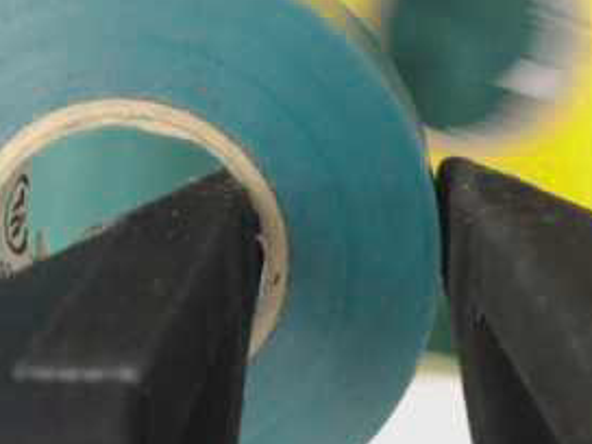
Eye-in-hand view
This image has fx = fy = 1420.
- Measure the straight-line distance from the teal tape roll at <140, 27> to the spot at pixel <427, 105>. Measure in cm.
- approx. 9.7 centimetres
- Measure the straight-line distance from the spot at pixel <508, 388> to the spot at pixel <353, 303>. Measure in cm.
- approx. 2.1 centimetres
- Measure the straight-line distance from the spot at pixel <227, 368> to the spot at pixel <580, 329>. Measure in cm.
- approx. 4.2 centimetres
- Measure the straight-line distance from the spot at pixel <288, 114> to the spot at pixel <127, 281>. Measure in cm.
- approx. 3.3 centimetres
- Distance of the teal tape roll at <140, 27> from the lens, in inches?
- approx. 5.1 inches
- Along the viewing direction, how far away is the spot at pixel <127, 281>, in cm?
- approx. 10.6 centimetres
